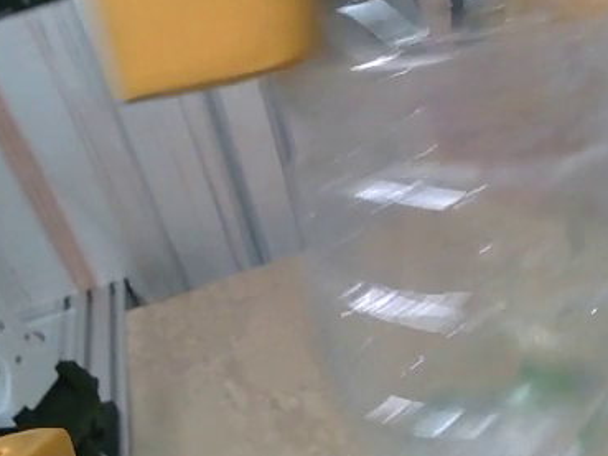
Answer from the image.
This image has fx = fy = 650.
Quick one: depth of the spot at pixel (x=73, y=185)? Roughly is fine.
79 centimeters.
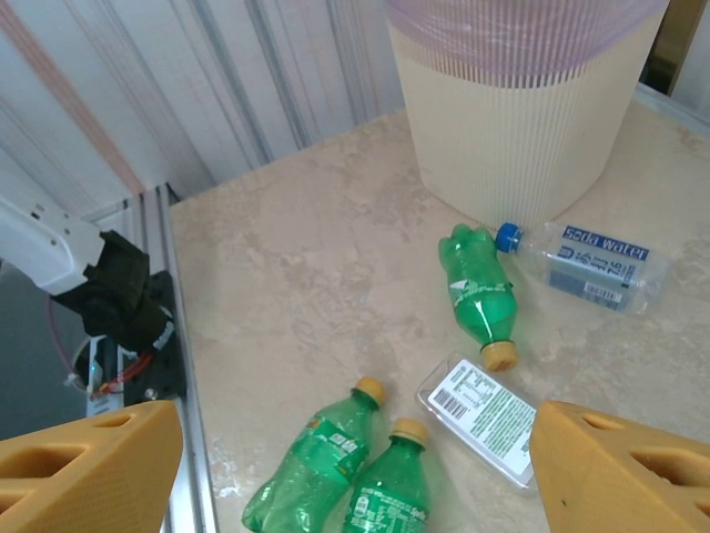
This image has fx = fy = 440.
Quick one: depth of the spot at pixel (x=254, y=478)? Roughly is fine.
41 centimeters.
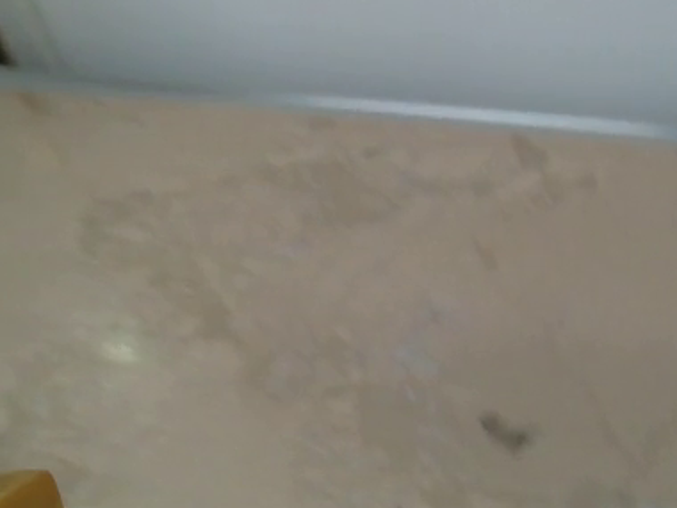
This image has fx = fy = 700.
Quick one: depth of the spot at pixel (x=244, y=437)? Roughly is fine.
40 centimeters.
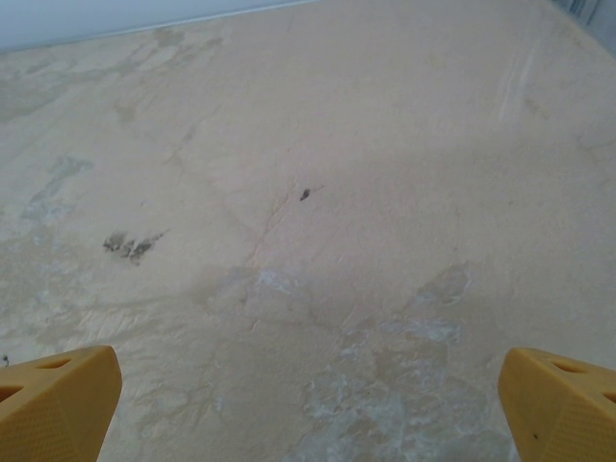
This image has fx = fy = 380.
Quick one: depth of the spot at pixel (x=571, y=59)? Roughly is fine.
26 centimeters.
